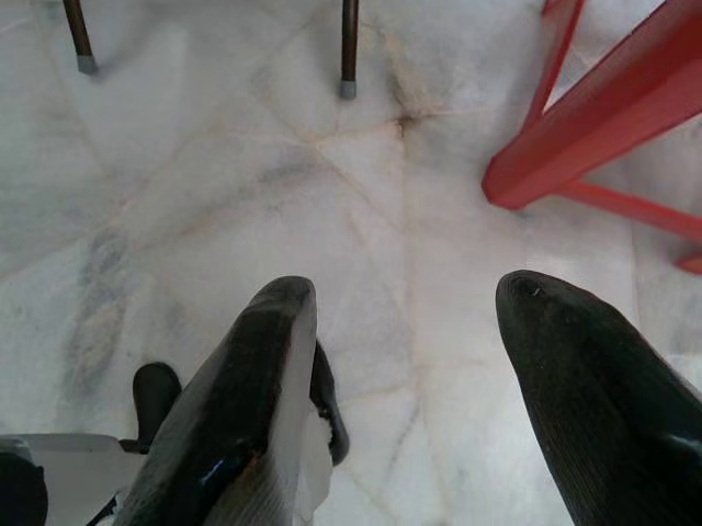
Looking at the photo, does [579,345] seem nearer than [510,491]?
Yes

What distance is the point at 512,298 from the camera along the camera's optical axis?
0.311 ft

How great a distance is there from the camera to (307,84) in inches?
26.90

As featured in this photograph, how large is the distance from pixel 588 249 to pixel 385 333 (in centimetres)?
32.6

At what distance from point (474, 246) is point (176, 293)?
1.482 feet

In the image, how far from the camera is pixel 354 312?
654mm

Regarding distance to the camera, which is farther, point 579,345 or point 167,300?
point 167,300

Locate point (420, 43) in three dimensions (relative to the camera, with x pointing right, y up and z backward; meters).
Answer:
(0.108, 0.339, -0.685)

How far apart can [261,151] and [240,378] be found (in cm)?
65.4

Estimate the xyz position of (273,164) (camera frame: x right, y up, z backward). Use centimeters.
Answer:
(-11.8, 14.7, -67.6)

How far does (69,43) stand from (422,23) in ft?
1.847

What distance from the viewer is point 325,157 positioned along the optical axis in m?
0.674

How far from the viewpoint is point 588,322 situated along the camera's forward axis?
0.233 feet

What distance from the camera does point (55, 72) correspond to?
70.3 cm

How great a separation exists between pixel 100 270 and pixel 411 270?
47.3cm

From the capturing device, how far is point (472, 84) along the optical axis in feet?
2.223

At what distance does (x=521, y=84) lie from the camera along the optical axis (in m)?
0.675

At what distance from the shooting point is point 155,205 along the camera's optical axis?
67.7 cm

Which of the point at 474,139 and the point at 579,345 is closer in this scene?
the point at 579,345

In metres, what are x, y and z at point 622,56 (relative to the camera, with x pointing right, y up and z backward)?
(0.230, 0.174, -0.374)

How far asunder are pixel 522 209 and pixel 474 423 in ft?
1.050
